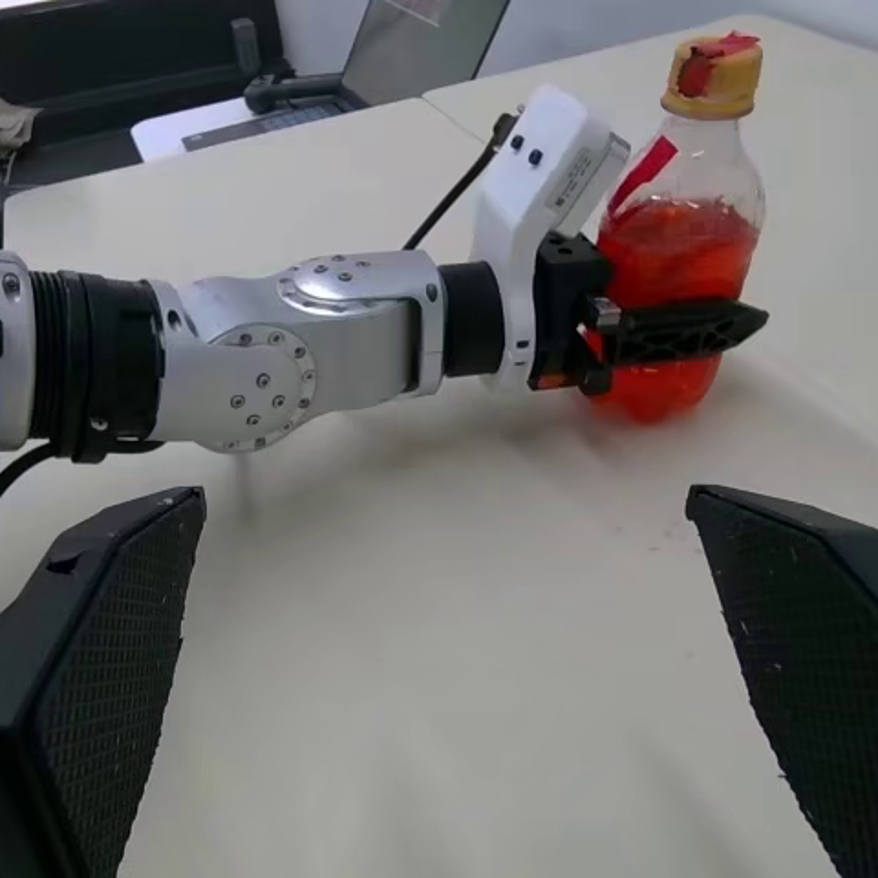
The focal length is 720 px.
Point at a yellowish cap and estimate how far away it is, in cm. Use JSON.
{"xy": [714, 81], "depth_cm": 25.1}
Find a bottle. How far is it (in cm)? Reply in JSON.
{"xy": [685, 214], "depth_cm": 27.4}
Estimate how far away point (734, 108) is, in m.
0.259
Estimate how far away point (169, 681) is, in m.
0.089
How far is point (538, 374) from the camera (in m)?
0.305
